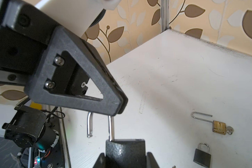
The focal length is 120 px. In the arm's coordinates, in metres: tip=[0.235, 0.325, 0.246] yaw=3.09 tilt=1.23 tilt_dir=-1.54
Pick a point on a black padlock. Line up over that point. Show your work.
Black padlock: at (125, 164)
Going straight down, the gripper lands at: (125, 159)
Gap right in the picture ~ 0.001 m
Gap up in the picture ~ -0.005 m
Picture right, in the arm's axes = (cos(yaw), sin(yaw)) = (cos(3.09), sin(3.09)) = (-0.999, 0.052)
Picture up, in the arm's axes = (-sin(yaw), cos(yaw)) = (-0.052, -0.999)
Move = gap right * picture right + gap up * picture up = 0.001 * (-0.999, 0.052) + (-0.005) * (-0.052, -0.999) = (-0.001, 0.005) m
Goal = tip + move = (0.235, 0.325) + (-0.001, 0.005) = (0.234, 0.330) m
Distance to move = sqrt((-0.001)**2 + 0.005**2) = 0.005 m
Lined up to begin with (within 0.02 m)? 0.005 < 0.02, so yes
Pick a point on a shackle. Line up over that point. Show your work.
Shackle: at (111, 126)
Going straight down, the gripper lands at: (125, 159)
Gap right in the picture ~ -0.009 m
Gap up in the picture ~ 0.022 m
Picture right, in the arm's axes = (cos(yaw), sin(yaw)) = (cos(3.09), sin(3.09)) = (-0.999, 0.052)
Picture up, in the arm's axes = (-sin(yaw), cos(yaw)) = (-0.052, -0.999)
Move = gap right * picture right + gap up * picture up = -0.009 * (-0.999, 0.052) + 0.022 * (-0.052, -0.999) = (0.008, -0.022) m
Goal = tip + move = (0.235, 0.325) + (0.008, -0.022) = (0.243, 0.303) m
Distance to move = sqrt(0.008**2 + (-0.022)**2) = 0.023 m
Lined up to begin with (within 0.02 m)? 0.023 >= 0.02, so no
